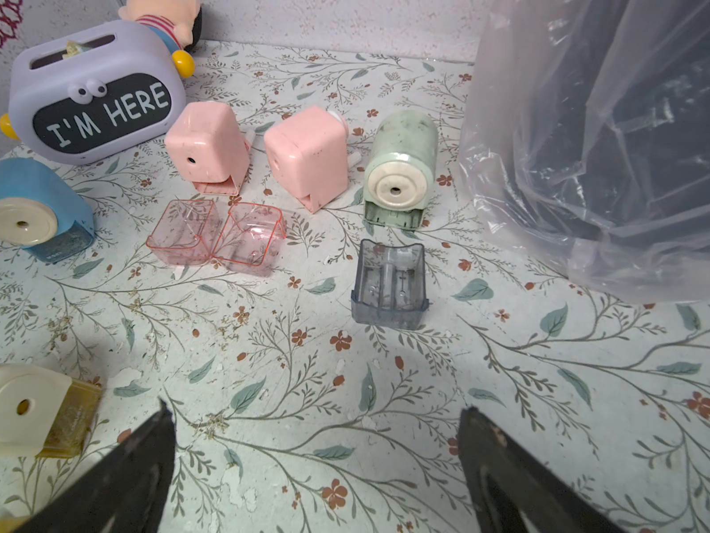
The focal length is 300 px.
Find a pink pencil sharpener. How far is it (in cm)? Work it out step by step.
Position in the image: (306, 143)
Edge pixels: (291, 117), (337, 196)
Size in pixels = sqrt((337 - 291)^2 + (196 - 117)^2) = 91 px
True size: about 8.6 cm
Depth = focal length * true size / size in pixels = 300 * 8.6 / 91 = 28.4 cm
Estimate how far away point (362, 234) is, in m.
0.303
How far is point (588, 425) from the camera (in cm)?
20.5
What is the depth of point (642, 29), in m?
0.139
